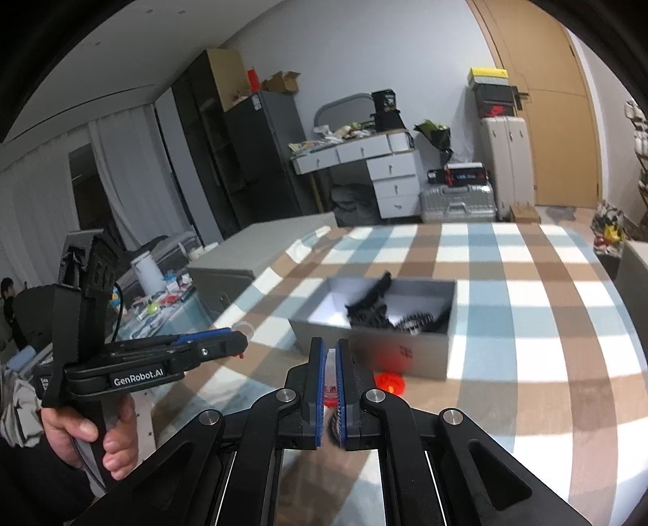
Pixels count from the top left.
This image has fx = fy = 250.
Query: Camera distance of the spot at pixel <434, 102>?
A: 149.0 cm B: 230.4 cm C: 356.3 cm
Result: A
Query: Does the spot at pixel <495, 322> appear closer to the camera than the spot at pixel <523, 418> in this picture?
A: Yes B: No
Result: B
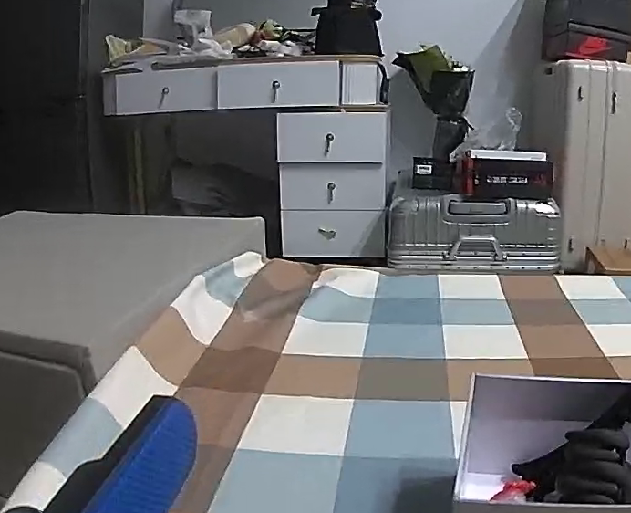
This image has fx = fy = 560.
Query: Camera distance of the spot at pixel <306, 402>?
A: 17.4 cm B: 12.1 cm C: 36.4 cm D: 25.2 cm
Result: C
Query: Does the spot at pixel <599, 60> appear closer to the camera than the spot at pixel <46, 123> in this picture?
A: No B: Yes
Result: B
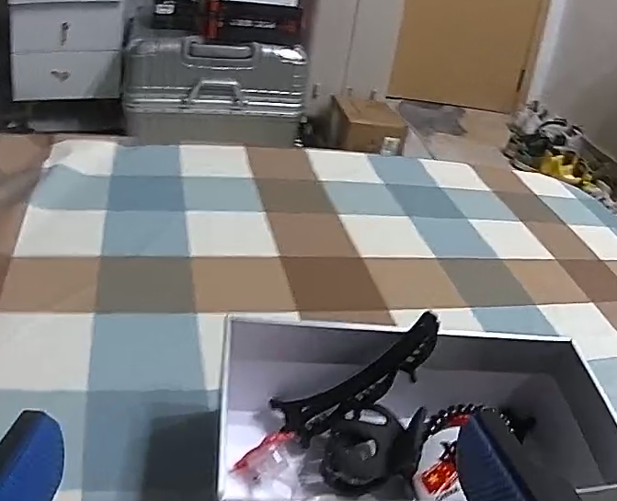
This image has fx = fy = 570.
Query: Camera distance of the spot at pixel <86, 399>?
A: 26.8 cm B: 17.7 cm
Result: A
Query: Does the spot at pixel <163, 118> appear closer to the camera than the spot at pixel <62, 347> in this picture?
A: Yes B: No
Result: B
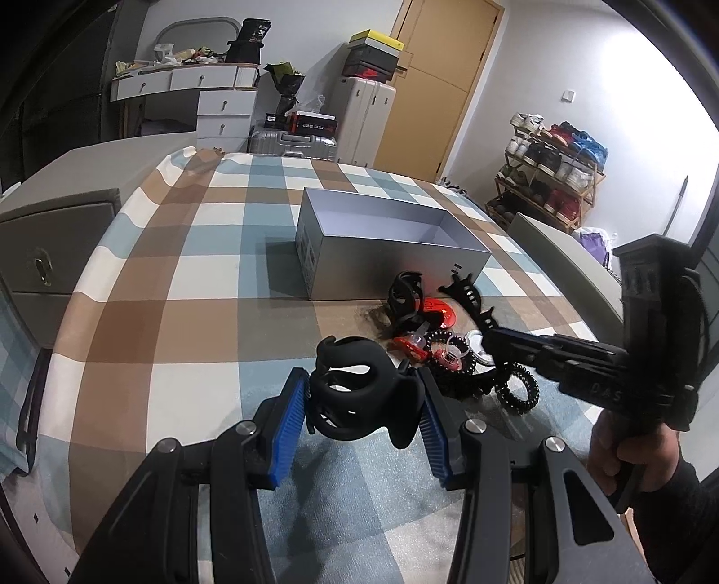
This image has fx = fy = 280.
Query: Camera distance of the spot at pixel <397, 141>?
A: 103.3 cm B: 205.0 cm
Result: B
Query: Does the spot at pixel <316, 165> appear closer to the camera than the spot at pixel <496, 444> in this picture?
A: Yes B: No
Result: B
